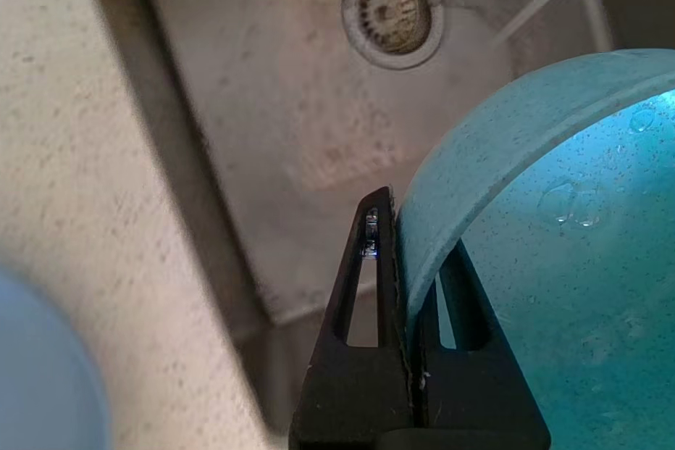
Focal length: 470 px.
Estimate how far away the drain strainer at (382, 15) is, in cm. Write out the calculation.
Real span ≈ 11.2 cm
Edge pixels: (342, 15), (442, 15)
Apparent span = 442 - 342 = 100 px
Distance = focal length · real span / apparent span = 470 · 11.2 / 100 = 52.6 cm
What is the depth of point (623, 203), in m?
0.159
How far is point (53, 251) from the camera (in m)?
0.255
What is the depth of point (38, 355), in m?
0.247
